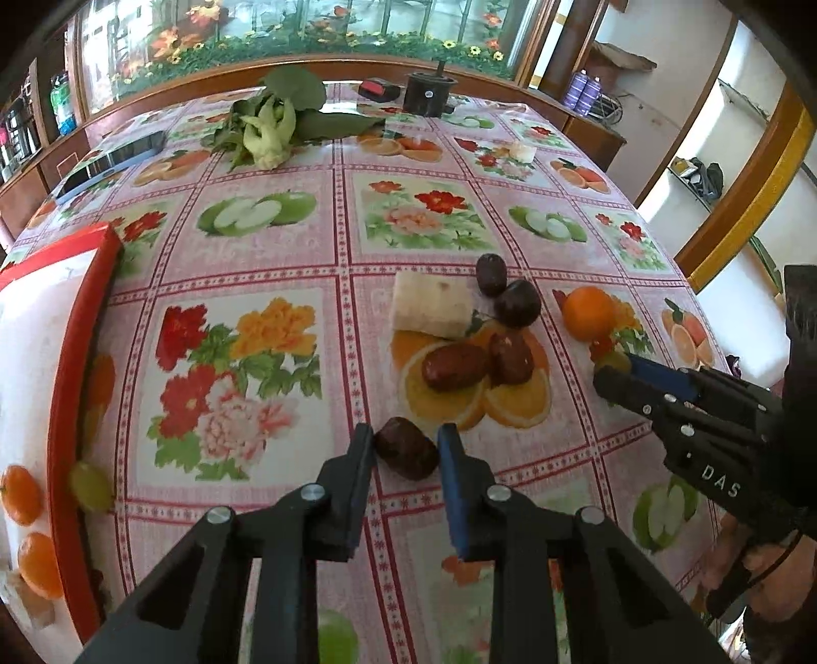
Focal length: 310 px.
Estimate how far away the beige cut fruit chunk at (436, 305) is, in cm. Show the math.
True span: about 3.7 cm
Endpoints: (392, 300), (472, 310)
Apparent span = sqrt((472 - 392)^2 + (310 - 300)^2) = 81 px
Distance from the camera = focal length * true span / apparent span = 310 * 3.7 / 81 = 14.2 cm
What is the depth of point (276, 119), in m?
0.206
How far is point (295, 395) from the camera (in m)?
0.132
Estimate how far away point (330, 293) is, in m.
0.161
